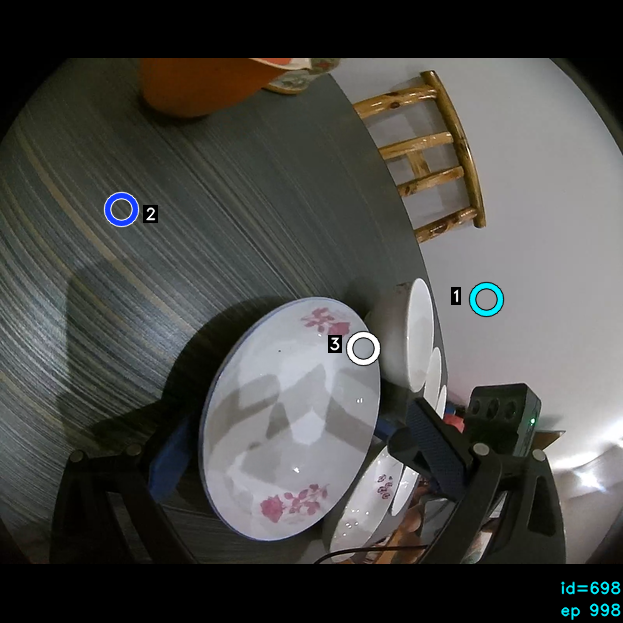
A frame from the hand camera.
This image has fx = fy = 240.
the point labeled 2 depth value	79 mm
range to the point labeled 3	158 mm
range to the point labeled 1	632 mm
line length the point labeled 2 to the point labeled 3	165 mm
